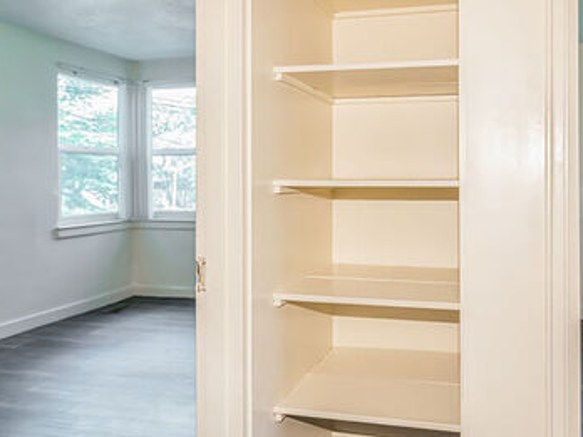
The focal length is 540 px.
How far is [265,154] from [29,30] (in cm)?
375

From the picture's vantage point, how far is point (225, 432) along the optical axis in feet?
5.17

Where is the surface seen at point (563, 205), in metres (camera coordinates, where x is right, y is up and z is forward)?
(0.71, 0.03, 1.32)

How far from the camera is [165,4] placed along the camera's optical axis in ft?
12.4

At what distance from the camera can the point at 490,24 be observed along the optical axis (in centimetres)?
133

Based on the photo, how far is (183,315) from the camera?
16.4 feet

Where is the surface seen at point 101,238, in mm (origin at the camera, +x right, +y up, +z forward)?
(-1686, -161, 5411)

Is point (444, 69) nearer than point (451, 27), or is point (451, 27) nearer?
point (444, 69)

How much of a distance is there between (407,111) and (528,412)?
1.15 meters

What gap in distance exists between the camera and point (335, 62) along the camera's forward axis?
7.07 ft

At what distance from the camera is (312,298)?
1.71 m

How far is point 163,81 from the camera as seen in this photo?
5540 mm

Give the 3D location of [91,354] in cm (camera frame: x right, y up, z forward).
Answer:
(-130, -89, 405)

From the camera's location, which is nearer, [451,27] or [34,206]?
[451,27]

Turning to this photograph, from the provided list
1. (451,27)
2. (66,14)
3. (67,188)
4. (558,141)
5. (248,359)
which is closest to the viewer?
(558,141)

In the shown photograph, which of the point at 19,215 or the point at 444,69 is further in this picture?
the point at 19,215

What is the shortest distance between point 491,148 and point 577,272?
1.33 feet

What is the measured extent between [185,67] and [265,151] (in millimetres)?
4142

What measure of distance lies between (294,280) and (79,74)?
3.96 meters

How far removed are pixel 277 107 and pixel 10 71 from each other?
11.6 ft

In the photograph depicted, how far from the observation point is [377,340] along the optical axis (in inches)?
86.0

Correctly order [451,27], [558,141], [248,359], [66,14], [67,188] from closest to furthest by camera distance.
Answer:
[558,141], [248,359], [451,27], [66,14], [67,188]

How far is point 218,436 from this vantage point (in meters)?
1.58
